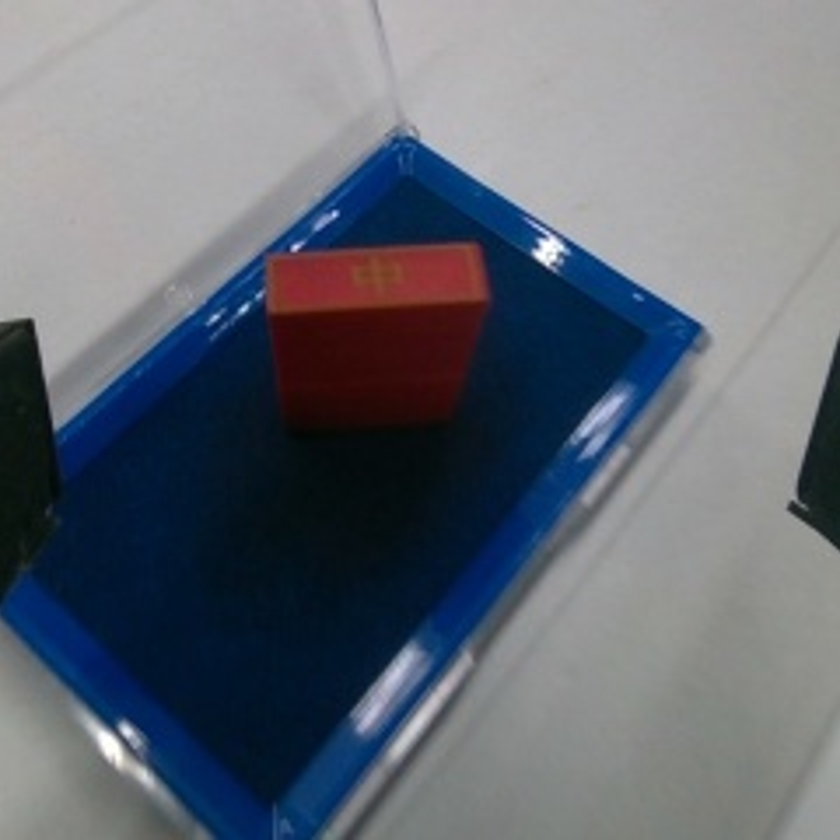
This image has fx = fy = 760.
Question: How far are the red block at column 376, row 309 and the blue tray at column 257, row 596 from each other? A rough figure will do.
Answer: 55mm

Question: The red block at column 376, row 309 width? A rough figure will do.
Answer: 31mm

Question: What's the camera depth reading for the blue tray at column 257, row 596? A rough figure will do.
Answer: 132mm

